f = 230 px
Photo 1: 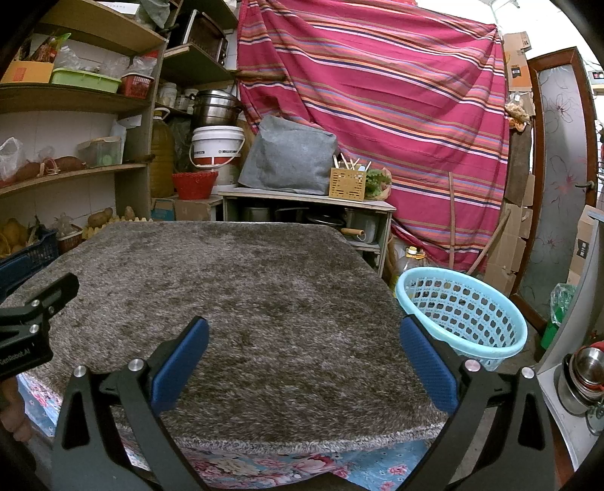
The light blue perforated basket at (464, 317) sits 38.4 centimetres from the camera.
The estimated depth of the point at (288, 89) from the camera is 113.1 centimetres.
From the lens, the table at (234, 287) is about 32.8 centimetres away.
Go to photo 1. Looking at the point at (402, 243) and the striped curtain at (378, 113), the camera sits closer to the striped curtain at (378, 113).
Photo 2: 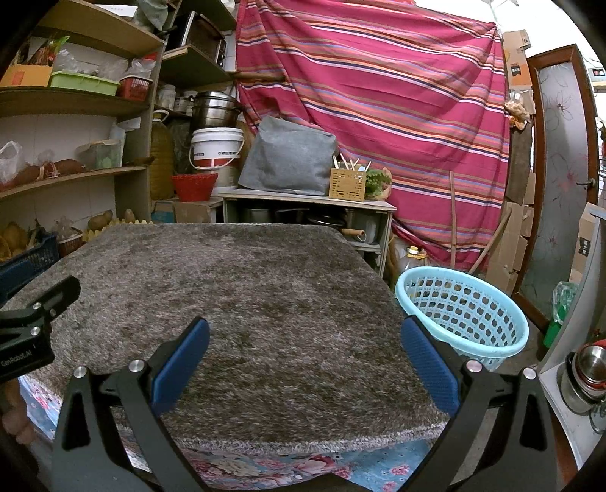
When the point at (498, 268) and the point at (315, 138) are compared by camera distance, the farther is the point at (498, 268).
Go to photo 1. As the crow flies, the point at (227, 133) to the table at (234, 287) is 103.0 centimetres.
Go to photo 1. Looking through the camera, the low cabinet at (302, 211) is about 113.0 centimetres away.
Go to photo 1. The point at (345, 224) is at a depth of 106.3 centimetres.
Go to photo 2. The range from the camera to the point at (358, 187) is 94.2 centimetres.
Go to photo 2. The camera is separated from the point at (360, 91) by 109.3 centimetres.
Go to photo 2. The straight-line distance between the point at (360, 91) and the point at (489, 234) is 130.2 centimetres.
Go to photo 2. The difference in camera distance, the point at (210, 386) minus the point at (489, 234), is -111.3 centimetres.
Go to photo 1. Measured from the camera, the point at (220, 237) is 54.3 centimetres away.
